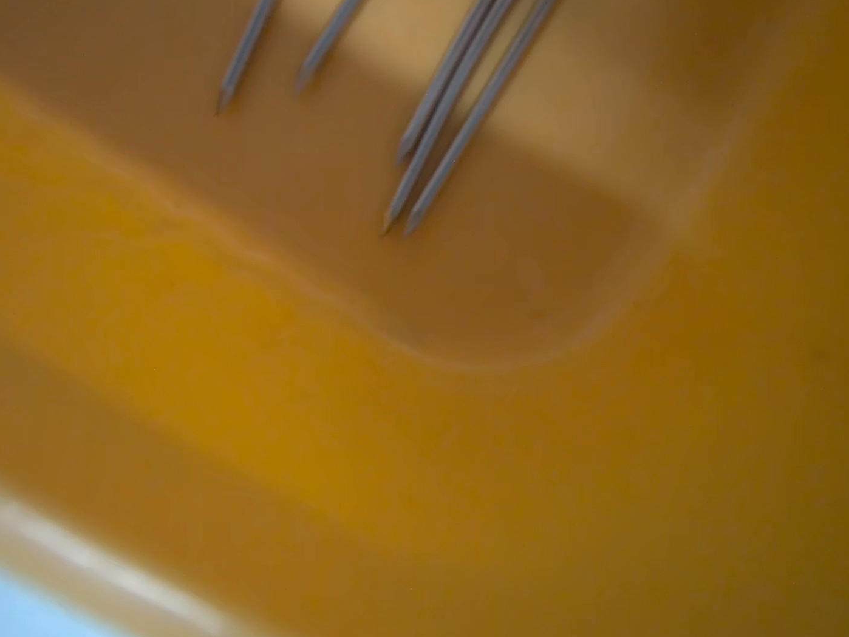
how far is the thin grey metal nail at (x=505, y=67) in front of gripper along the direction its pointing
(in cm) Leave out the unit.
2
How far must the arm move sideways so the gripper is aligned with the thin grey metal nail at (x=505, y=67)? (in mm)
21 right
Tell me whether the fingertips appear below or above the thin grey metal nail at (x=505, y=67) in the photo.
below
